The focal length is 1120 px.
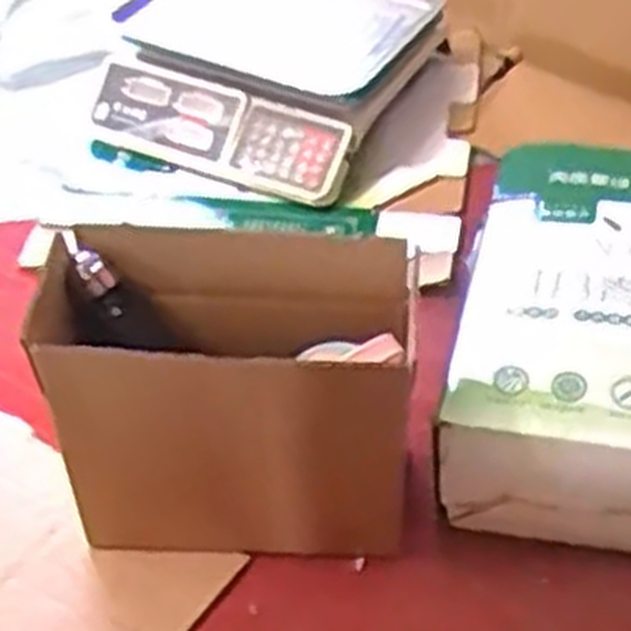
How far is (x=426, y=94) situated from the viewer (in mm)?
1357

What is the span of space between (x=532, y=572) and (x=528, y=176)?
1.240 feet

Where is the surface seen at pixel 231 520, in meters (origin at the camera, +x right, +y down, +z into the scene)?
(-0.068, 0.168, 0.917)

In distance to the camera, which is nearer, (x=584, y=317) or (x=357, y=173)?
(x=584, y=317)

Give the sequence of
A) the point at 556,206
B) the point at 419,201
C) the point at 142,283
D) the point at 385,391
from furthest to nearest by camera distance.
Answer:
the point at 419,201 > the point at 556,206 > the point at 142,283 > the point at 385,391

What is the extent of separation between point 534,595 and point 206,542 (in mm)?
275

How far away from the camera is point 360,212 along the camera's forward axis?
4.136 feet

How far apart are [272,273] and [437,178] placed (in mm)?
484

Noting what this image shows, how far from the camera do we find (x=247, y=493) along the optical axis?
0.90 m

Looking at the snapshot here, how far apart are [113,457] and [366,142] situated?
21.46 inches

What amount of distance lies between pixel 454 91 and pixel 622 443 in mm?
672

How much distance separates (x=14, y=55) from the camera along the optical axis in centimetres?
154.5

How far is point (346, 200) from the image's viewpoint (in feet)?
4.25

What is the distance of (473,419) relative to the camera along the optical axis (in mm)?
864

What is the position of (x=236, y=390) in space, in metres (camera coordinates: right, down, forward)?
(-0.055, 0.053, 0.797)

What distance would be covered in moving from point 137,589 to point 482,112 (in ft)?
2.48

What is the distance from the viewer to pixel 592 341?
0.89m

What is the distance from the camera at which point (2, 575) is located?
93.4 centimetres

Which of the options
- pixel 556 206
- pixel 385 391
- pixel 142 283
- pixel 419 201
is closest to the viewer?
pixel 385 391

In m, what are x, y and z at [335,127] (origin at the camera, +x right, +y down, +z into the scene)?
(0.023, -0.206, 1.249)

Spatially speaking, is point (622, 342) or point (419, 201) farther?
point (419, 201)

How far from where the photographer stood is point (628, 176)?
1021 mm

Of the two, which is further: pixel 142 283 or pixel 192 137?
pixel 192 137
